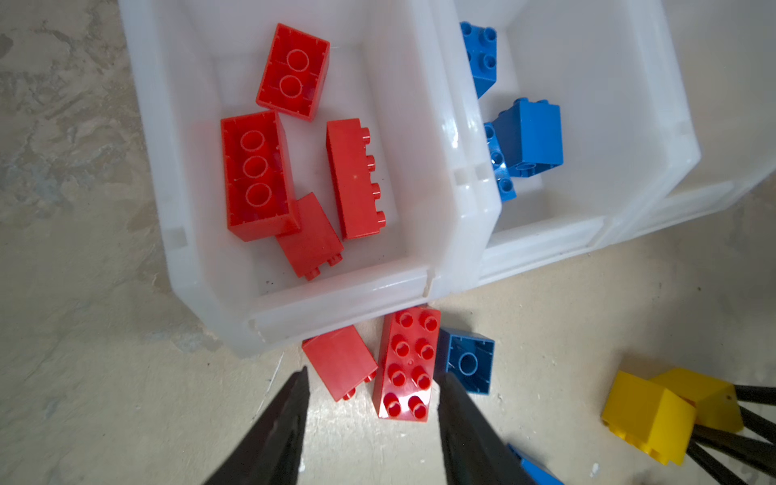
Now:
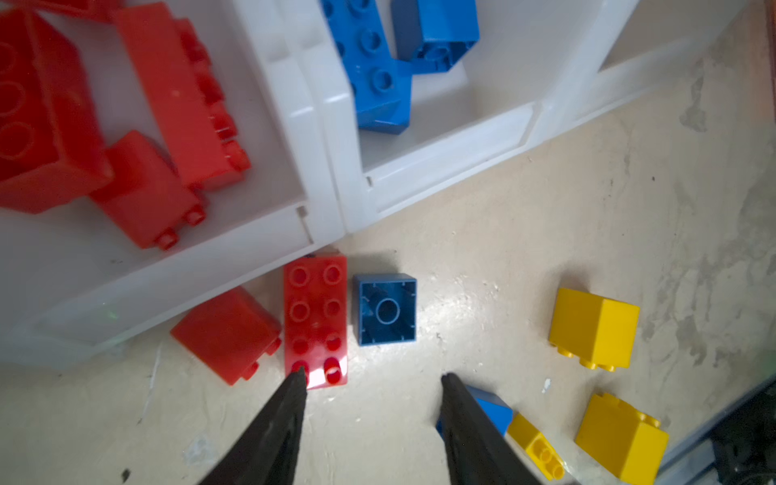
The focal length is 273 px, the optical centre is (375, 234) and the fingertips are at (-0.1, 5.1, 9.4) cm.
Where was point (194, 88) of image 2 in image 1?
[366, 174]
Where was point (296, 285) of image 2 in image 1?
[402, 327]
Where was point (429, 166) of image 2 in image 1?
[522, 254]
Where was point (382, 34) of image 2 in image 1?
[503, 154]
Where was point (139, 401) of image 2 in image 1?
[257, 400]
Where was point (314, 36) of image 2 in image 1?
[486, 173]
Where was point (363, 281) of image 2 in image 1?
[452, 334]
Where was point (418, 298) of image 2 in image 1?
[493, 357]
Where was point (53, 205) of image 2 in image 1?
[258, 238]
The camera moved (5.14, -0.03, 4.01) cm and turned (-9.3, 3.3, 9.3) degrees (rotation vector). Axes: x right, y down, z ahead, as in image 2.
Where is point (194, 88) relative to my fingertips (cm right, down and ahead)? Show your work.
Same point in image 1: (366, 174)
Lens distortion: small
With the camera's turn undone = (366, 174) rotated by (9.3, -3.3, -9.3) degrees = (336, 129)
Disparity in x = 336 - 194 = 142 px
Pixels from centre = 336 - 375 = -39 px
Depth = (focal length * move right - pixels from centre * move ahead) / disparity = (273 * 5.14 - (-39) * 4.01) / 142 = (1403.22 - (-156.39)) / 142 = 1559.61 / 142 = 11.0 cm
Right of the camera ~ -7.3 cm
Down from the camera ~ -5.5 cm
Offset = (right, down, depth) - fingertips = (-7.3, -5.5, 11.0) - (-0.1, 5.1, 9.4) = (-7.2, -10.6, 1.6) cm
If I closed now, would that point be between the fingertips? no
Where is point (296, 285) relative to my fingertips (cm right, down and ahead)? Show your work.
Same point in image 1: (402, 327)
Lens distortion: small
With the camera's turn undone = (402, 327) rotated by (9.3, -3.3, -9.3) degrees = (396, 276)
Disparity in x = 396 - 296 = 100 px
Pixels from centre = 396 - 375 = 21 px
Depth = (focal length * move right - pixels from centre * move ahead) / disparity = (273 * 5.14 - 21 * 4.01) / 100 = (1403.22 - 84.21) / 100 = 1319.01 / 100 = 13.2 cm
Right of the camera ~ -3.8 cm
Down from the camera ~ 2.3 cm
Offset = (right, down, depth) - fingertips = (-3.8, 2.3, 13.2) - (-0.1, 5.1, 9.4) = (-3.7, -2.8, 3.8) cm
If I closed now, would that point be between the fingertips? no
